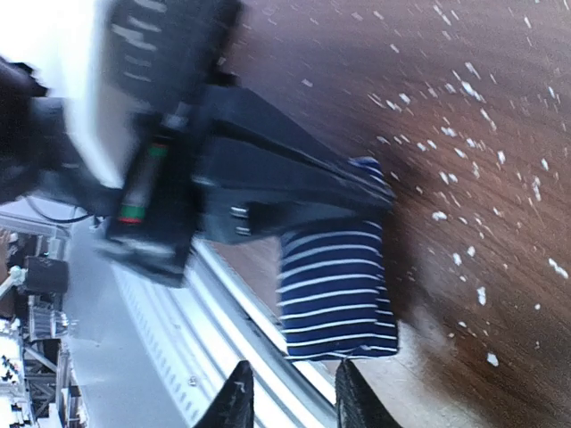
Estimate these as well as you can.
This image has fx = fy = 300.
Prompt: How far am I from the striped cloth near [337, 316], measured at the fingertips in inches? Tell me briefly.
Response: That's about 1.6 inches.

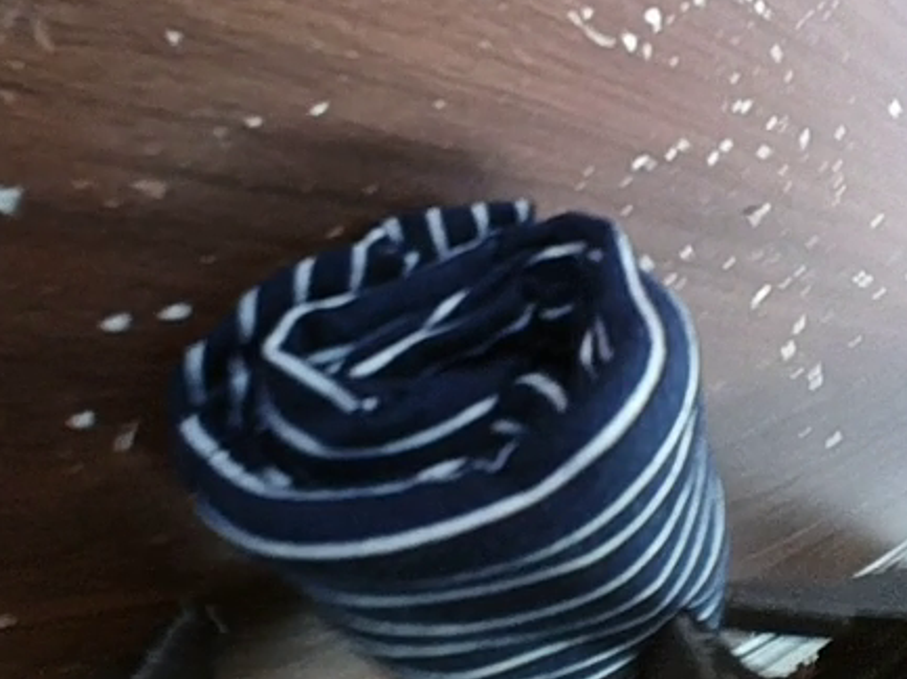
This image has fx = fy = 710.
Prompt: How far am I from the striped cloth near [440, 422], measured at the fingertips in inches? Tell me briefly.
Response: That's about 1.7 inches.

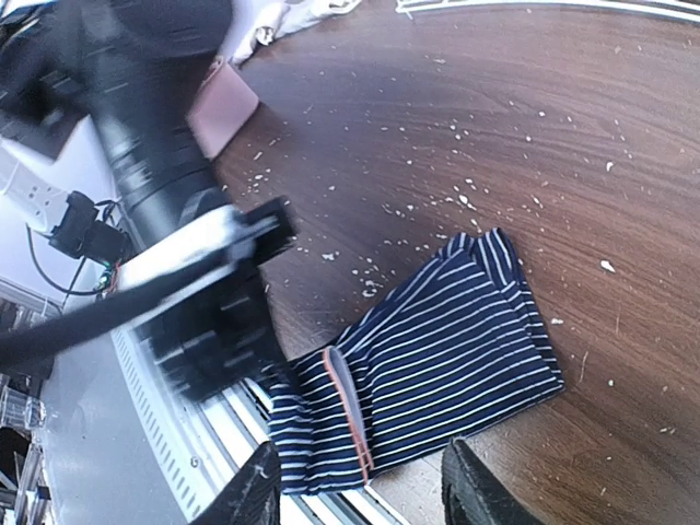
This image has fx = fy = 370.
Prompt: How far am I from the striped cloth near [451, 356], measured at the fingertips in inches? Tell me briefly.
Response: That's about 4.5 inches.

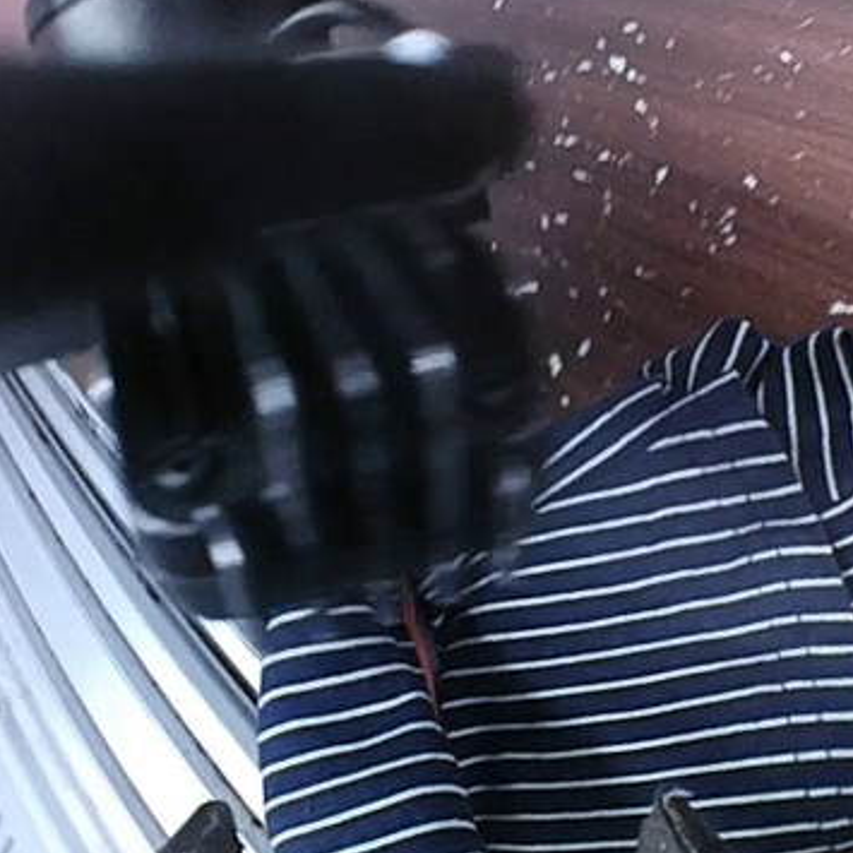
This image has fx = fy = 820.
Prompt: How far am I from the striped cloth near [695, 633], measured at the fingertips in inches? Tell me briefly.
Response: That's about 3.1 inches.

